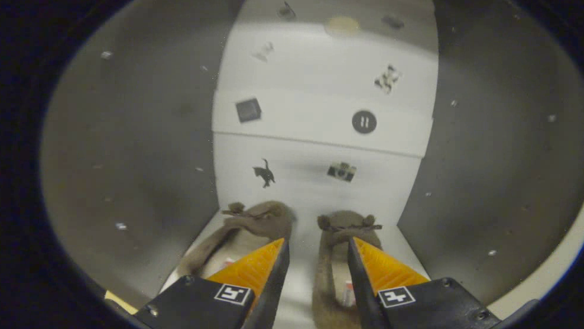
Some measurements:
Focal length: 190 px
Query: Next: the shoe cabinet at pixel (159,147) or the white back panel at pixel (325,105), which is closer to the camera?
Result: the shoe cabinet
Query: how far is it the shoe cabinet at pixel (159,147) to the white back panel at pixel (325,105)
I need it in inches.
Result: 9.0in
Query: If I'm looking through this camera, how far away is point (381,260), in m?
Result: 0.104m
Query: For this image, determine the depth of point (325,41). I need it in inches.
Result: 9.1in
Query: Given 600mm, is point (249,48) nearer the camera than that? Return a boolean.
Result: true
